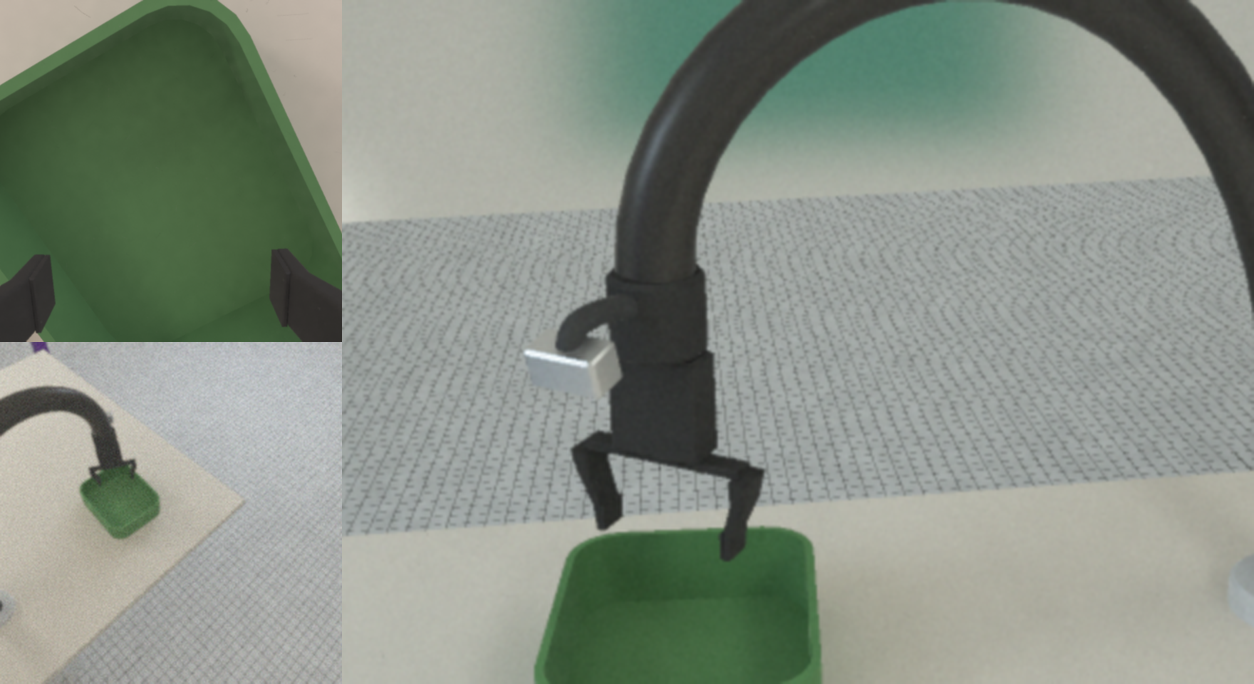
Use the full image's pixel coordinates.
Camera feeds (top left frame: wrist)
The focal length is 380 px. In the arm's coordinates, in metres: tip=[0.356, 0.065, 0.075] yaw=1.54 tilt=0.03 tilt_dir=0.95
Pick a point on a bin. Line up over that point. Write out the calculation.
Bin: at (142, 182)
Where the gripper would land: (160, 190)
Gap right in the image ≈ -0.010 m
Gap up in the image ≈ 0.007 m
Image right, in the arm's axes = (cos(yaw), sin(yaw)) = (cos(1.54), sin(1.54)) = (0.031, 1.000)
Image up, in the arm's axes = (-sin(yaw), cos(yaw)) = (-1.000, 0.031)
Move = gap right × image right + gap up × image up = -0.010 × (0.031, 1.000) + 0.007 × (-1.000, 0.031) = (-0.007, -0.010) m
Goal = tip + move = (0.356, 0.065) + (-0.007, -0.010) = (0.349, 0.055) m
Length of the move = √((-0.007)² + (-0.010)²) = 0.012 m
Already lined up (within 0.02 m)? 0.012 < 0.02, so yes
